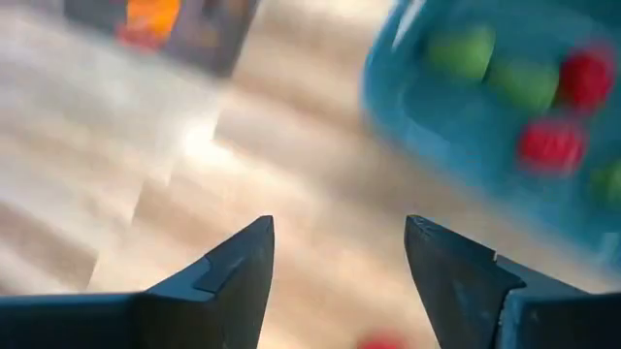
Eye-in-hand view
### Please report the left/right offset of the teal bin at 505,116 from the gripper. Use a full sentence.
The sideways correction needed to align the end effector with the teal bin at 505,116 is 11.3 centimetres right.

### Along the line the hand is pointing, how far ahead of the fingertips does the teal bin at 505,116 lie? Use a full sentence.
The axial distance from the jaws to the teal bin at 505,116 is 11.1 centimetres.

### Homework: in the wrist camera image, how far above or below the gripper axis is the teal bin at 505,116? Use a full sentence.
Looking through the wrist camera, the vertical separation between the gripper's forward line and the teal bin at 505,116 is 1.9 centimetres up.

